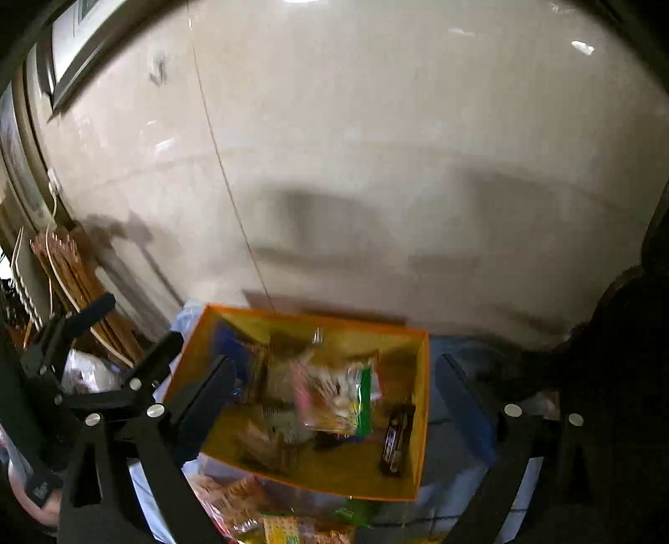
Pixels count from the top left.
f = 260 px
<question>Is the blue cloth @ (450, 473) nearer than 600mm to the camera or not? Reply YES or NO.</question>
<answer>YES</answer>
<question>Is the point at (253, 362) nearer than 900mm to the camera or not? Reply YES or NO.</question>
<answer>YES</answer>
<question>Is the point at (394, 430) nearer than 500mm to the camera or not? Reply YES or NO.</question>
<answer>YES</answer>
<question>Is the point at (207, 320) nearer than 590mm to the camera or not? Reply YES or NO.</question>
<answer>YES</answer>
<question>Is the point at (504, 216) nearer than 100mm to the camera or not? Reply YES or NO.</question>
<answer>NO</answer>
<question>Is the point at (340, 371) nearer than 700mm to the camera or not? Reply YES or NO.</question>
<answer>YES</answer>
